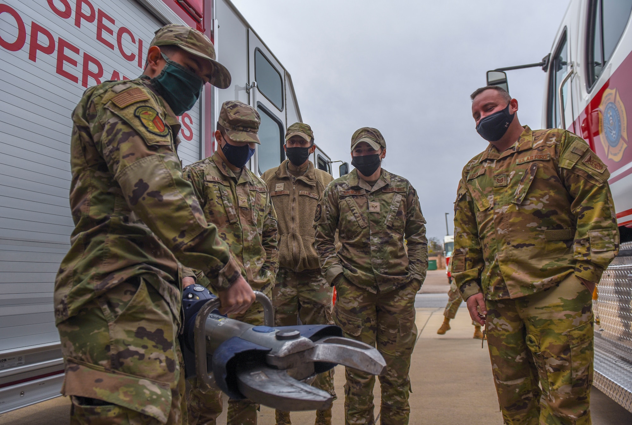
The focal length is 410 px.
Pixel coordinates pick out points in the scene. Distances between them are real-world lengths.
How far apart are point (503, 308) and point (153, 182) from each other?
5.94ft

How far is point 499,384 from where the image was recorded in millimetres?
2092

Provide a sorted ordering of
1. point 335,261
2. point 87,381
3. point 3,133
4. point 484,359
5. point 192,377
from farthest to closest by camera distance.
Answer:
1. point 484,359
2. point 335,261
3. point 3,133
4. point 192,377
5. point 87,381

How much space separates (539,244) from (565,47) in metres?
2.28

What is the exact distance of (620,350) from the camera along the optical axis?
8.29ft

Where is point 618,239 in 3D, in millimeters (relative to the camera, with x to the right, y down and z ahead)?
(1358, 121, 1831)

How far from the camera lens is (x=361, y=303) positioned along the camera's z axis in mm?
2537

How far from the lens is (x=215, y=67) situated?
57.9 inches

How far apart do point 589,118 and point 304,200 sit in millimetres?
2052

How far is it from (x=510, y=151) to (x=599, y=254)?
0.69 metres

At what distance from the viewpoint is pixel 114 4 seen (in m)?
2.37

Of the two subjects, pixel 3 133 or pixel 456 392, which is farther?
pixel 456 392

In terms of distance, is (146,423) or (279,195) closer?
(146,423)

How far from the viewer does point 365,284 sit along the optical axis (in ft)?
8.34

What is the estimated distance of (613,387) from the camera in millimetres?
2211

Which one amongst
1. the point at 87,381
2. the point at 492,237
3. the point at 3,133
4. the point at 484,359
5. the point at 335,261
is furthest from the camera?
the point at 484,359

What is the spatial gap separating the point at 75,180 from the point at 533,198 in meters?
1.99

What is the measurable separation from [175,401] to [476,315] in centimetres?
171

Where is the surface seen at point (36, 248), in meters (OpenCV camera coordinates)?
(-1.27, 0.16, 1.86)

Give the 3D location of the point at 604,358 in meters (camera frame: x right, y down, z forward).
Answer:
(1.84, 0.93, 2.59)

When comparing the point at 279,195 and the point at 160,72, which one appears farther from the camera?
the point at 279,195

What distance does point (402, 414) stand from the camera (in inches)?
94.3

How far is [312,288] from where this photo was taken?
120 inches
